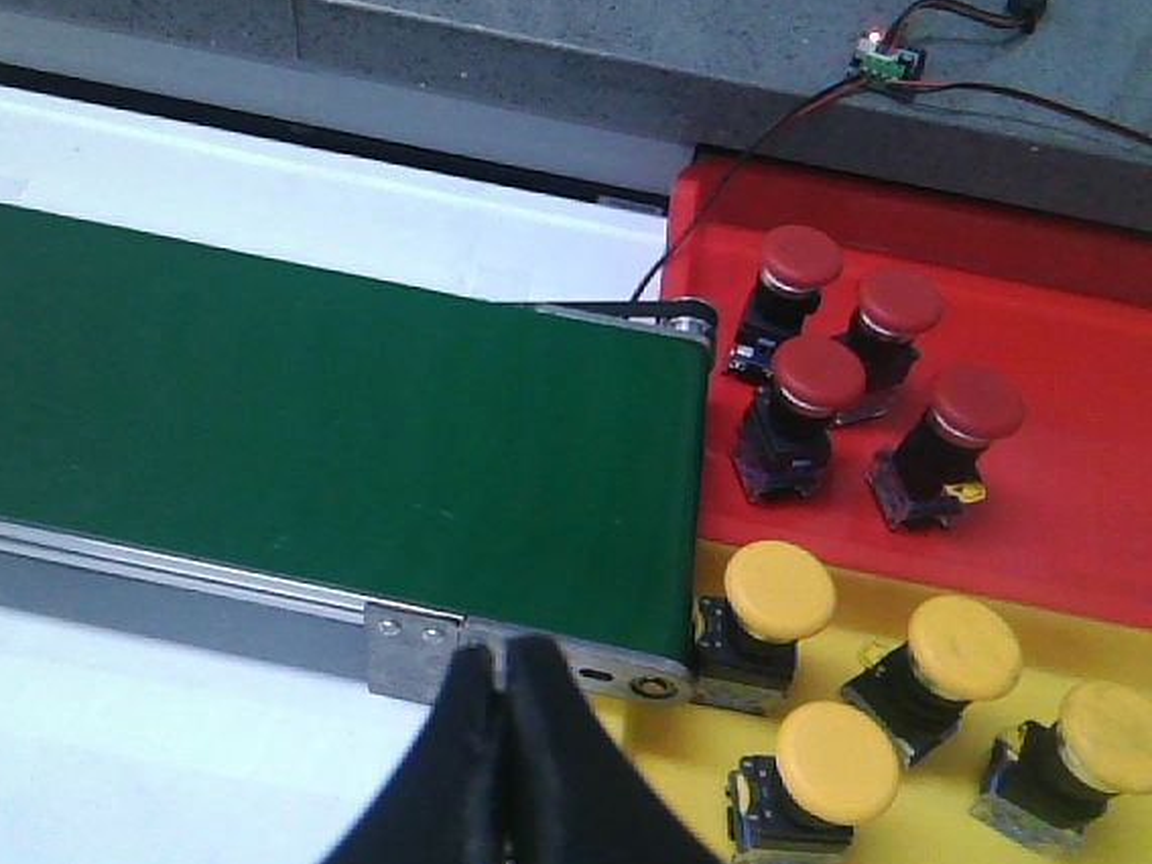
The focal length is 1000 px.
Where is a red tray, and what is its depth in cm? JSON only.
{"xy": [1059, 537], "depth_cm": 46.2}
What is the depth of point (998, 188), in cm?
51.3
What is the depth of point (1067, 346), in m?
0.539
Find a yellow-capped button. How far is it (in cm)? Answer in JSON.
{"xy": [964, 649], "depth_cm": 34.2}
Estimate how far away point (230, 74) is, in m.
0.567
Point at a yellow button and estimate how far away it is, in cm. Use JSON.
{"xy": [838, 765], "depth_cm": 31.0}
